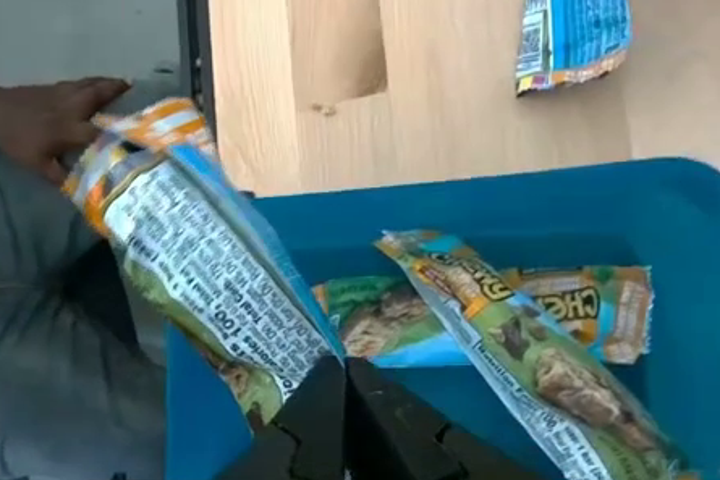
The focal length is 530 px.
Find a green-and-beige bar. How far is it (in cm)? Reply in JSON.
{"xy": [199, 259], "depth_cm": 11.1}
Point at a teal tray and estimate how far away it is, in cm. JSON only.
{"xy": [703, 252], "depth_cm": 15.6}
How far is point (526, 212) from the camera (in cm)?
18.6
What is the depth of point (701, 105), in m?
0.200
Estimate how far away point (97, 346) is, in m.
0.616
